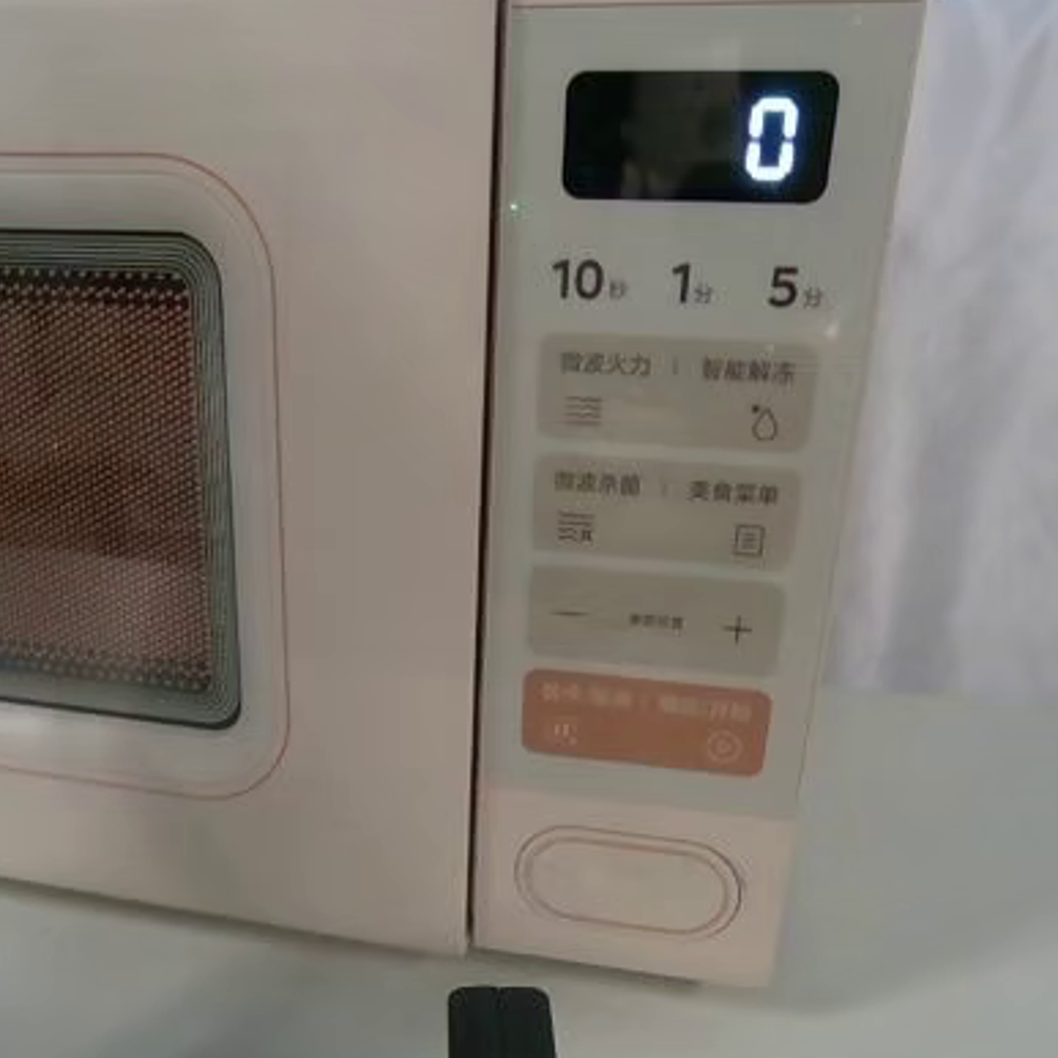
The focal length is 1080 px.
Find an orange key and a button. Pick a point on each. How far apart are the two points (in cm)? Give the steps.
Orange key: at (646, 723), depth: about 26.0 cm
Button: at (630, 881), depth: about 27.8 cm
Difference in the image plane: about 4.2 cm
Depth difference = 27.8 - 26.0 = 1.8 cm
Distance = sqrt(difference in the image plane^2 + depth difference^2) = sqrt(4.2^2 + 1.8^2) = 4.6 cm
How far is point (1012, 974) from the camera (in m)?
0.315
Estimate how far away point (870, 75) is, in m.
0.201
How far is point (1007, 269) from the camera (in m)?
0.493
